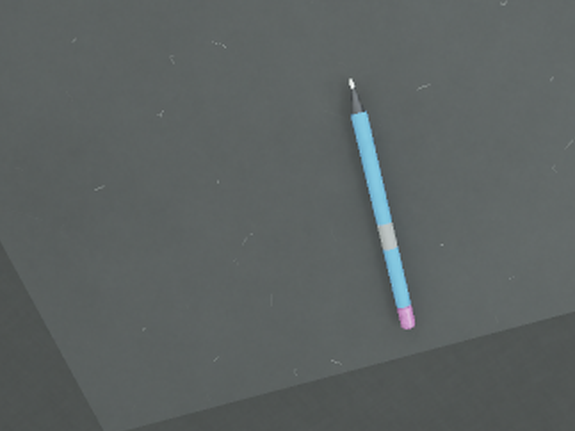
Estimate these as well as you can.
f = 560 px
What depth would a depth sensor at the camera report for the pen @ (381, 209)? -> Seen from the camera, the pen @ (381, 209) lies at a depth of 277 millimeters.
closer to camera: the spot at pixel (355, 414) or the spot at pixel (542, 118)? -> Between the spot at pixel (542, 118) and the spot at pixel (355, 414), the nearer to the camera turns out to be the spot at pixel (542, 118).
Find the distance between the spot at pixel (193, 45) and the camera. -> Measured from the camera, the spot at pixel (193, 45) is 288 millimeters away.
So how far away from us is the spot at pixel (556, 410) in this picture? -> In camera coordinates, the spot at pixel (556, 410) has a depth of 287 millimeters.
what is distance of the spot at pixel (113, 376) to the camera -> The spot at pixel (113, 376) lies at roughly 333 millimeters from the camera.
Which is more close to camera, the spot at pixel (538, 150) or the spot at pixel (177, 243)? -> Looking at the spot at pixel (538, 150) and the spot at pixel (177, 243), what sits nearer the lens is the spot at pixel (538, 150).
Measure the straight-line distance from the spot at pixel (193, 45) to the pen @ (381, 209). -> The vector from the spot at pixel (193, 45) to the pen @ (381, 209) has a length of 115 millimeters.
